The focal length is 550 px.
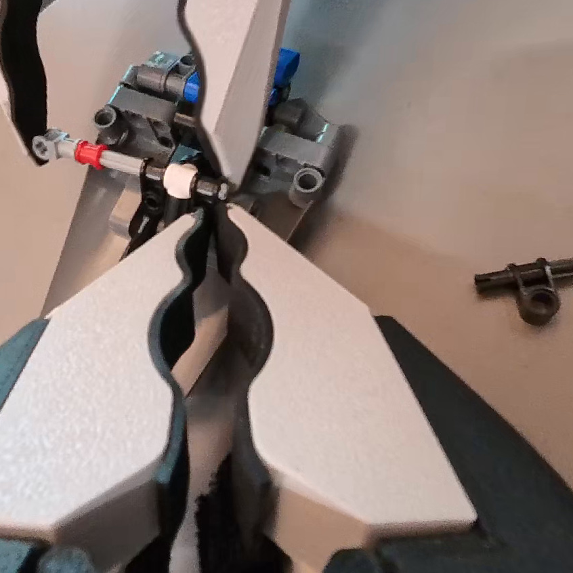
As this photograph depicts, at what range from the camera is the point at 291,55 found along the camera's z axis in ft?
0.514

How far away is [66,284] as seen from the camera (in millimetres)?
153

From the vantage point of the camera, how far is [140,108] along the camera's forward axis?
15.4cm

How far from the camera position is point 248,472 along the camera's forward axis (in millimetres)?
75

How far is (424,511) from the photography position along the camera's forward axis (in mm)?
68

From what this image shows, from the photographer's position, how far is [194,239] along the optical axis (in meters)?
0.117

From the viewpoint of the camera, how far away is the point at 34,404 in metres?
0.074

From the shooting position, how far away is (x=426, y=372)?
0.088 metres

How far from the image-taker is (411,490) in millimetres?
70
